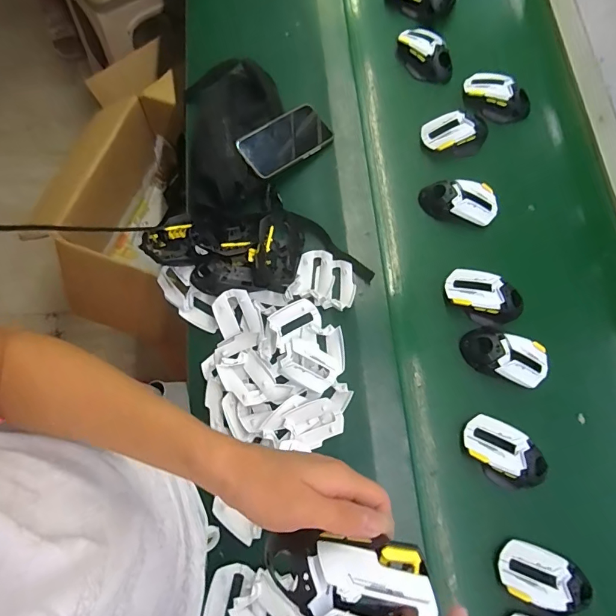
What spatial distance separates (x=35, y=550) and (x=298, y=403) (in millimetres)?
345

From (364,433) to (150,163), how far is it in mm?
778

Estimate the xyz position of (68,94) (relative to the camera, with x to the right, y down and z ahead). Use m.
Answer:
(-0.896, -0.799, 1.600)

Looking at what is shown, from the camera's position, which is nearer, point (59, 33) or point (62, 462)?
point (62, 462)

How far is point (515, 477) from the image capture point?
0.551 meters

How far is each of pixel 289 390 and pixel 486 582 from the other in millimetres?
351

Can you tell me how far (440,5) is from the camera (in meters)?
0.765

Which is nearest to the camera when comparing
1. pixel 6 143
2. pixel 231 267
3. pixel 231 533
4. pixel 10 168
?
pixel 231 533

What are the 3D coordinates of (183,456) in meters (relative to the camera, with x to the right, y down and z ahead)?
(-0.090, 0.107, 0.310)

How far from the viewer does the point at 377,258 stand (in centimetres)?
65.9

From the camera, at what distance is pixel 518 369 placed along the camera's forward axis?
59.2 centimetres

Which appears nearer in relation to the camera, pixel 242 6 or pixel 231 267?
pixel 231 267

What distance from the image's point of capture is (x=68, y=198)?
824mm

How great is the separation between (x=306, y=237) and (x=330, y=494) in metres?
0.436

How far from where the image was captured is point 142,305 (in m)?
0.833

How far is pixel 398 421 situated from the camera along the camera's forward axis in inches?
23.44

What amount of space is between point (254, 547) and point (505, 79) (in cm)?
81.2

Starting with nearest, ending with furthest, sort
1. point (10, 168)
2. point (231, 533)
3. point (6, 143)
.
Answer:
point (231, 533) < point (10, 168) < point (6, 143)

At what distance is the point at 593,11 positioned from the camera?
80.1cm

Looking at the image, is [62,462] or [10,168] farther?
[10,168]

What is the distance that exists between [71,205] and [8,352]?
589mm

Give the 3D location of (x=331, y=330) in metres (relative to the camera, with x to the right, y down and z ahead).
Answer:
(0.033, 0.033, 0.616)

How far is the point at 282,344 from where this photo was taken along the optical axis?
1.999 feet
